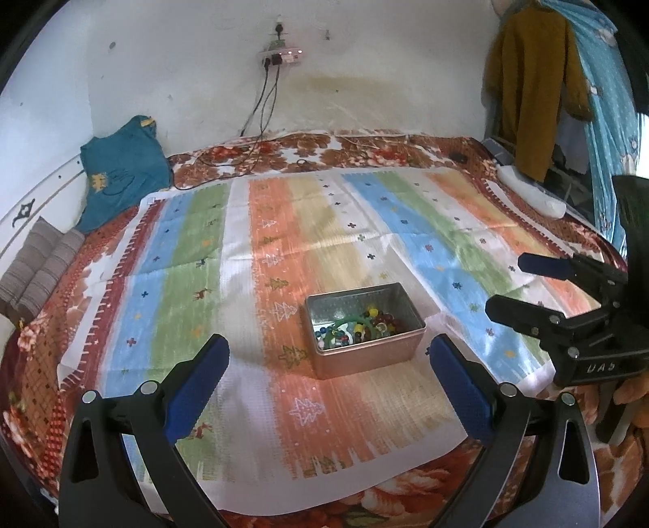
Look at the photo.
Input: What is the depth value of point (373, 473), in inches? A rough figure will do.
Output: 7 inches
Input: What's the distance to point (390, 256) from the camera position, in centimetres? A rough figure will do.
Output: 49 centimetres
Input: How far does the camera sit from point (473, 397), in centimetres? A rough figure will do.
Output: 7 centimetres
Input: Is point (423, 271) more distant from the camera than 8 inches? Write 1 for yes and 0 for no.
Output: 1
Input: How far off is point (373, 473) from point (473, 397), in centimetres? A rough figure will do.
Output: 20 centimetres
